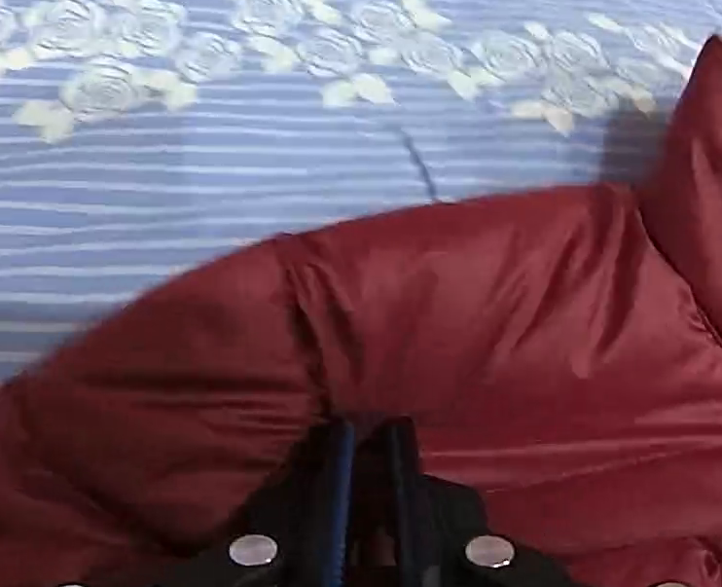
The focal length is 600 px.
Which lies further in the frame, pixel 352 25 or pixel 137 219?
pixel 352 25

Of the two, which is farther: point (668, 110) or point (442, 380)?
point (668, 110)

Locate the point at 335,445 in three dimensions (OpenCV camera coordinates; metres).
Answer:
(-0.005, 0.028, 0.109)

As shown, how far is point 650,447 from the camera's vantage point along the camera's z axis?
137mm

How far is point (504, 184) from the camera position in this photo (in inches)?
6.09

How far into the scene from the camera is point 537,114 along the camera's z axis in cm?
16.7

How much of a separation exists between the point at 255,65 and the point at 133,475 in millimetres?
112

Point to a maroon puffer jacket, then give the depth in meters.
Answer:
(564, 348), 0.135 meters

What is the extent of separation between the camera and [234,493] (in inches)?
4.39

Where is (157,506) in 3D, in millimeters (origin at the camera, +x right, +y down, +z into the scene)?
(-41, 42, 109)

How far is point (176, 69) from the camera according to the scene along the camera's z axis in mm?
151

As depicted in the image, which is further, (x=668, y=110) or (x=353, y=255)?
(x=668, y=110)

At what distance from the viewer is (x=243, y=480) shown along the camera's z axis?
0.113 m

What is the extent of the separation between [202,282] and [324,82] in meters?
0.069

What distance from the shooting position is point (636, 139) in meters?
0.170

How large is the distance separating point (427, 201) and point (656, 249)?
0.066m

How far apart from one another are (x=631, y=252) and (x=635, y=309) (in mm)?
17

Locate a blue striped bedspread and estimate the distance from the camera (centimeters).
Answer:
(78, 231), 12.6 centimeters

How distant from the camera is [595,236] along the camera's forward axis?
0.477 ft
